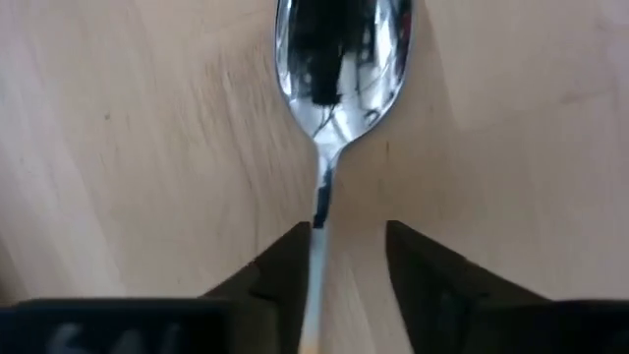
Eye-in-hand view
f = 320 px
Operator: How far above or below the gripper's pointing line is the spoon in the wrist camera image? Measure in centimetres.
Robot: You need 6.1 cm up.
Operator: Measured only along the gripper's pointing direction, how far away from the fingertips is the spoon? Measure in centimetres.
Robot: 0.6 cm or so.
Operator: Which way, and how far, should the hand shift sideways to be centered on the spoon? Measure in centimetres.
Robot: Best guess: 0.3 cm to the left.
